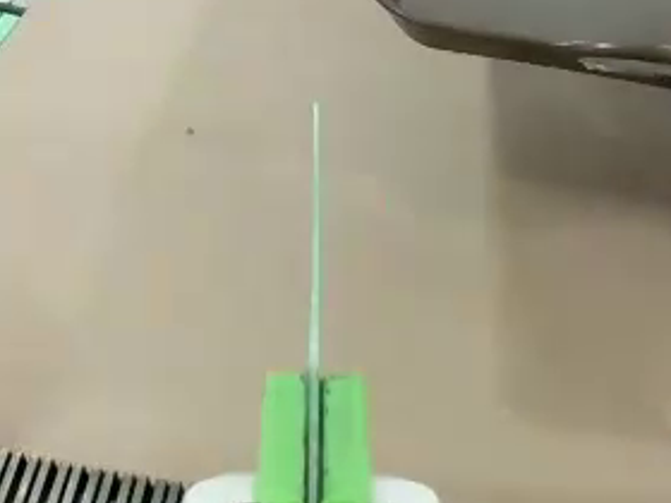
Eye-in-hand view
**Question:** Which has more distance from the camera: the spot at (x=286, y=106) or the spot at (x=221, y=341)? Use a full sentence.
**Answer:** Checking the spot at (x=221, y=341) against the spot at (x=286, y=106), the farther from the camera turns out to be the spot at (x=286, y=106).

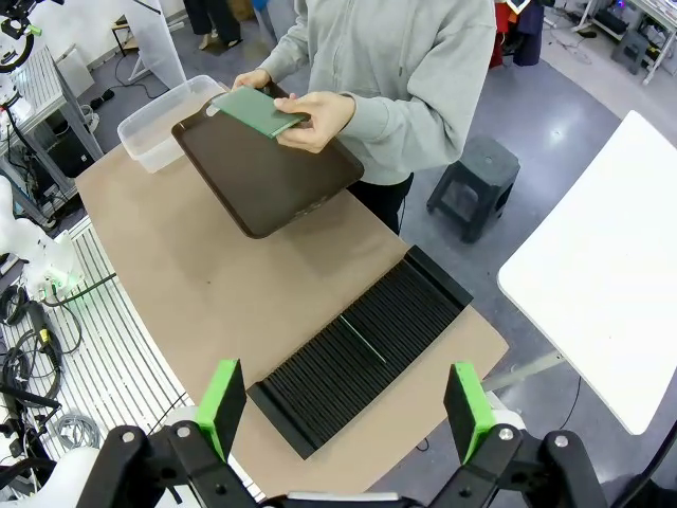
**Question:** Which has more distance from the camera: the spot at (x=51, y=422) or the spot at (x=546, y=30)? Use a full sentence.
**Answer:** Checking the spot at (x=546, y=30) against the spot at (x=51, y=422), the farther from the camera turns out to be the spot at (x=546, y=30).

